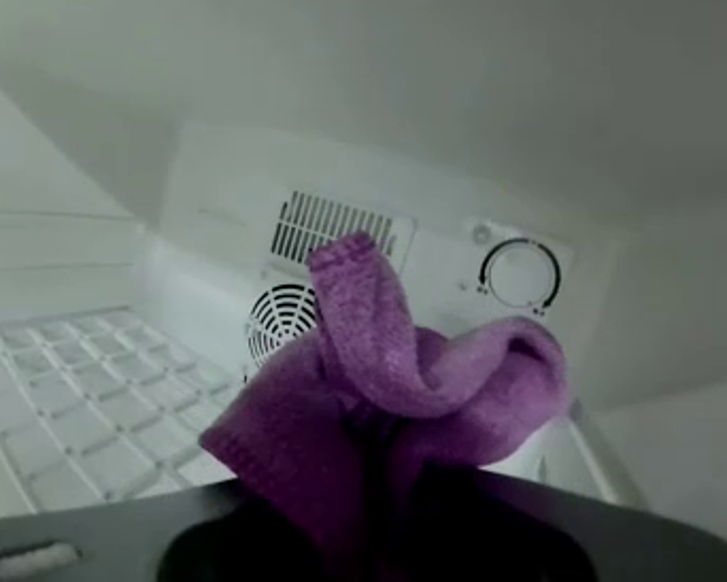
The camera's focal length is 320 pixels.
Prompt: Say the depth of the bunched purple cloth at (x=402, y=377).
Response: Approx. 7.4 centimetres.

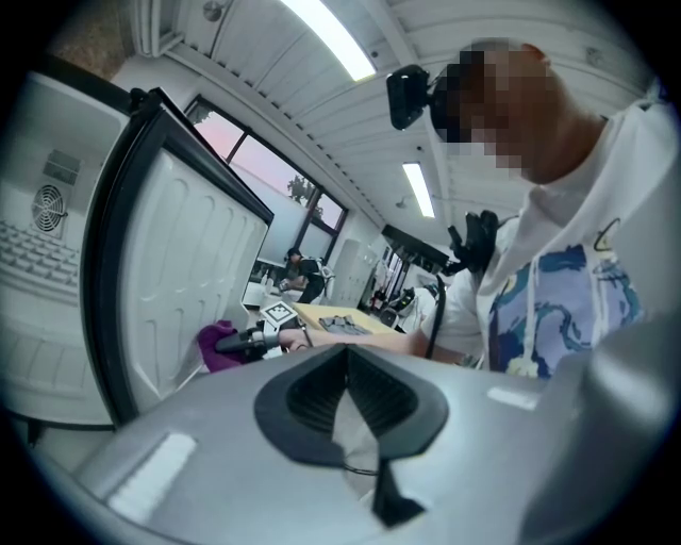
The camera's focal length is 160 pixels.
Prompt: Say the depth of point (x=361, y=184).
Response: Approx. 260.9 centimetres.

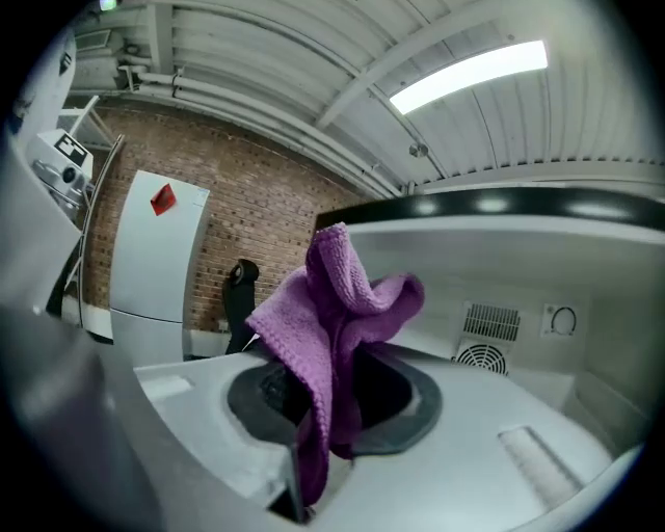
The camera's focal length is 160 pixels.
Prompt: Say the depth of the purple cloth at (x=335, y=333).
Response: Approx. 9.0 centimetres.

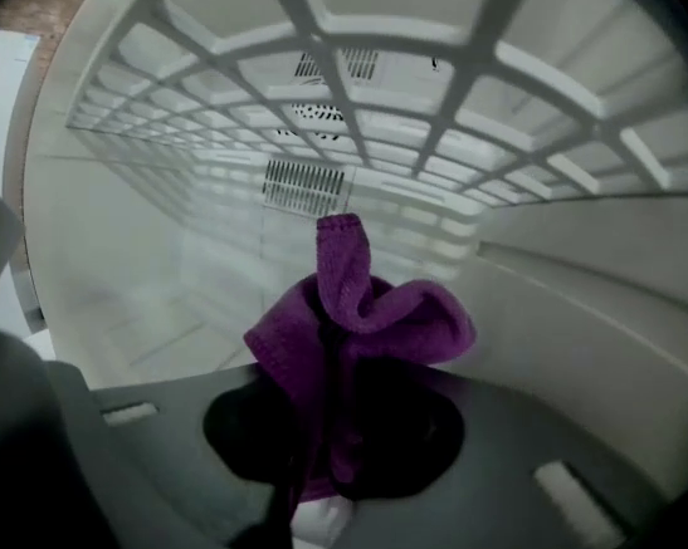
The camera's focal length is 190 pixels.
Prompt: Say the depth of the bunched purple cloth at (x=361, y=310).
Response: Approx. 8.3 centimetres.

